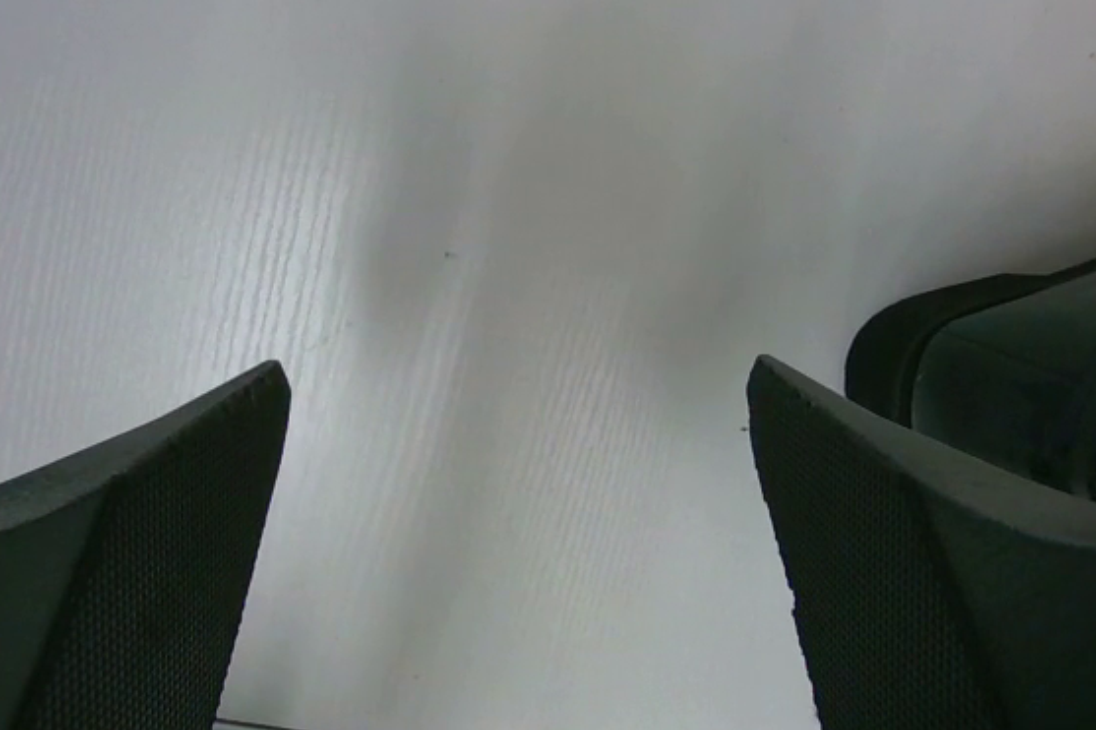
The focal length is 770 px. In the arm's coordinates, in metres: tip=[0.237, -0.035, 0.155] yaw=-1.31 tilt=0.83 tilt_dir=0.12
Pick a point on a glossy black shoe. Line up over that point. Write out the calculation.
Glossy black shoe: pixel (927, 363)
Going straight down, the gripper lands at: (460, 303)
Error right in the picture ≈ 0.181 m
Error up in the picture ≈ -0.025 m
Picture right, in the arm's axes = (cos(yaw), sin(yaw)) = (cos(-1.31), sin(-1.31)) = (0.258, -0.966)
Picture up, in the arm's axes = (-sin(yaw), cos(yaw)) = (0.966, 0.258)
Move = error right × picture right + error up × picture up = 0.181 × (0.258, -0.966) + (-0.025) × (0.966, 0.258) = (0.023, -0.181) m
New position = tip + move = (0.237, -0.035) + (0.023, -0.181) = (0.260, -0.216) m
Distance to move = √(0.023² + (-0.181)²) = 0.182 m
Lined up to begin with (within 0.02 m)? 0.182 ≥ 0.02, so no
